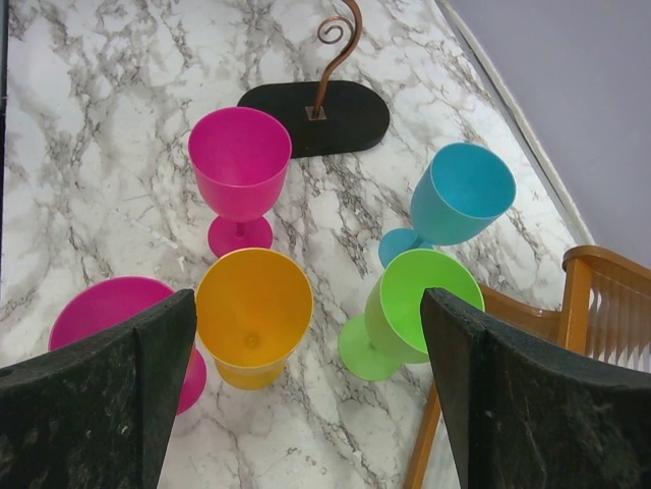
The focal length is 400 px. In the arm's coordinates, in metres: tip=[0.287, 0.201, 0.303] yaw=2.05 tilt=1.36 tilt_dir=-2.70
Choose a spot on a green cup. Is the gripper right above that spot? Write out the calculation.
Green cup: pixel (380, 340)
Where the gripper would land: (276, 364)
Error right in the image ≈ 0.082 m
Error up in the image ≈ 0.026 m
Image right, in the arm's axes = (cos(yaw), sin(yaw)) = (cos(2.05), sin(2.05)) = (-0.461, 0.887)
Image up, in the arm's axes = (-sin(yaw), cos(yaw)) = (-0.887, -0.461)
Move = error right × image right + error up × image up = 0.082 × (-0.461, 0.887) + 0.026 × (-0.887, -0.461) = (-0.061, 0.061) m
New position = tip + move = (0.287, 0.201) + (-0.061, 0.061) = (0.226, 0.262) m
Length of the move = √((-0.061)² + 0.061²) = 0.086 m
Lined up (within 0.02 m)? 0.086 ≥ 0.02, so no
